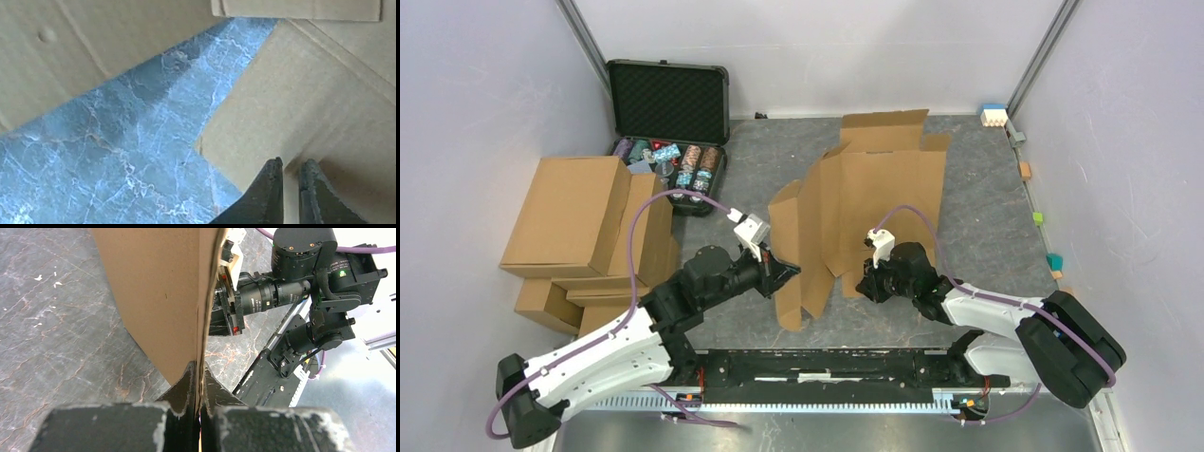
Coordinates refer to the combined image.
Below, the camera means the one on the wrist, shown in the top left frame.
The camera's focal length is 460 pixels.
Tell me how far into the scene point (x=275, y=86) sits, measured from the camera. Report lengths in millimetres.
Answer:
157 mm.
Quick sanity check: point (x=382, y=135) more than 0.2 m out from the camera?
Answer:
Nope
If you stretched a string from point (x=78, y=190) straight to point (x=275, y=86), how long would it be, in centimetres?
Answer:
I get 9.8 cm.
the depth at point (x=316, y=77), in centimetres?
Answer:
Around 15.0 cm.
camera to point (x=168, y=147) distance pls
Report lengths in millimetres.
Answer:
Point (x=168, y=147) sits about 181 mm away.
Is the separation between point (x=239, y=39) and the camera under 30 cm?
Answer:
Yep
